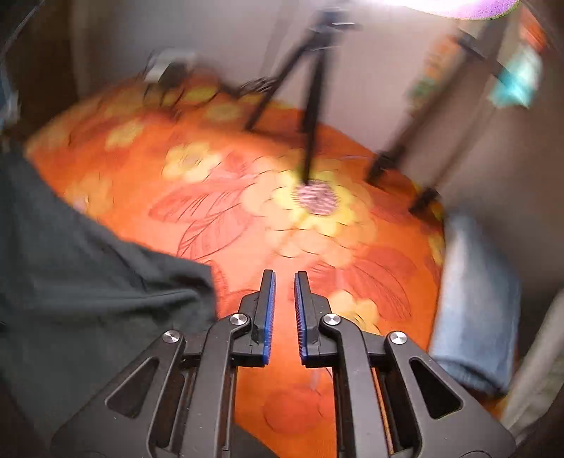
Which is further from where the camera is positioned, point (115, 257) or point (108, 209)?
point (108, 209)

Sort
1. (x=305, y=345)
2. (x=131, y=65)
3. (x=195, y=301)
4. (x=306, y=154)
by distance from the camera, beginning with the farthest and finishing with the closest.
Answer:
(x=131, y=65) → (x=306, y=154) → (x=195, y=301) → (x=305, y=345)

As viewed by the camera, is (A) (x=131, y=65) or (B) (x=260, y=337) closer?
(B) (x=260, y=337)

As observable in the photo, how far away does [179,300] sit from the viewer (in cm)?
14.0

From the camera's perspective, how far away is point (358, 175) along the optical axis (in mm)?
290

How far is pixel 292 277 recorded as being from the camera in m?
0.187

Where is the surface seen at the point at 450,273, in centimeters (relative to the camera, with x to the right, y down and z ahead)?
(19.9, 5.9, 19.9)

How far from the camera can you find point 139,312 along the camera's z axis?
0.130 metres

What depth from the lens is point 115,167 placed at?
0.675 feet

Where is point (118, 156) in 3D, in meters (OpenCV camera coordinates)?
(-0.213, -0.087, 0.216)

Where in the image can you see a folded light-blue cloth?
(476, 299)

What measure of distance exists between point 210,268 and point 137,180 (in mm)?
141

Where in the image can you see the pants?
(70, 282)

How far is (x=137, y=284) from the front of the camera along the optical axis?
0.141m

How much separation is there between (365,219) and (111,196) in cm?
29.4

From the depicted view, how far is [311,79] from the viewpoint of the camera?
187 mm

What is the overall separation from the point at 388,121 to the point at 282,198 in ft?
0.729

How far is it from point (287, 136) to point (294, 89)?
12.0 centimetres

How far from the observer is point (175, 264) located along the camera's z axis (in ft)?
0.500
